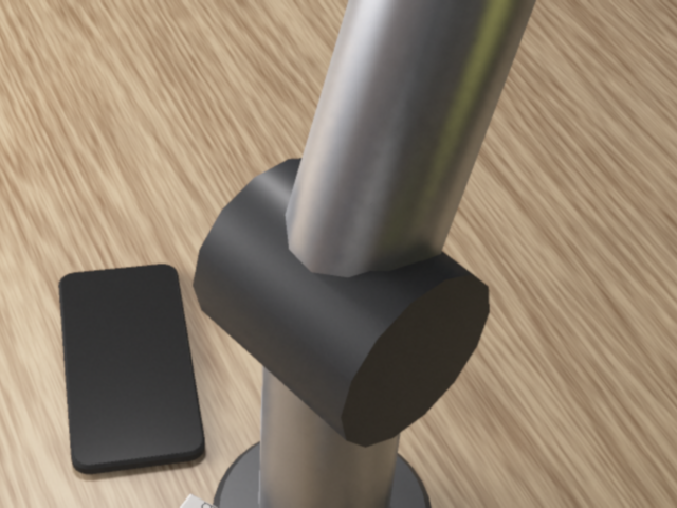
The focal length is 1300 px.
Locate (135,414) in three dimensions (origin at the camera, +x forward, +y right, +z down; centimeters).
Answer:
(74.9, -11.6, 9.2)

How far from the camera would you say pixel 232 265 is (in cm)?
54.6

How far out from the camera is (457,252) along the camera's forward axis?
2.862ft

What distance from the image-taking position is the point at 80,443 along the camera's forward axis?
2.401 feet

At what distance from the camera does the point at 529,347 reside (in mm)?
814

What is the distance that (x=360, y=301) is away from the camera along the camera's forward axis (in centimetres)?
51.4

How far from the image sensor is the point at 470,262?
0.866 meters

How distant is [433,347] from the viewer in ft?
1.787

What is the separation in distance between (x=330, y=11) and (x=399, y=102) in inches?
23.92

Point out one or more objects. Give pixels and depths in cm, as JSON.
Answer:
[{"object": "phone", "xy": [128, 369], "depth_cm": 77.2}]

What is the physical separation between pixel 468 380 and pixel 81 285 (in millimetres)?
249

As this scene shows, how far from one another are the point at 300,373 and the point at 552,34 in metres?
0.612

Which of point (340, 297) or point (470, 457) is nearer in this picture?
point (340, 297)

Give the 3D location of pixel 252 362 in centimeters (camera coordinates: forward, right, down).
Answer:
(79.3, -5.3, 6.6)

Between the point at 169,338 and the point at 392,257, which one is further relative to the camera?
the point at 169,338

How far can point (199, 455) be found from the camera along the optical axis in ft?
2.417

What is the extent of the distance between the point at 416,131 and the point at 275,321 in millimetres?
103

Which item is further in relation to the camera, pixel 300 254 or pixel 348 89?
pixel 300 254
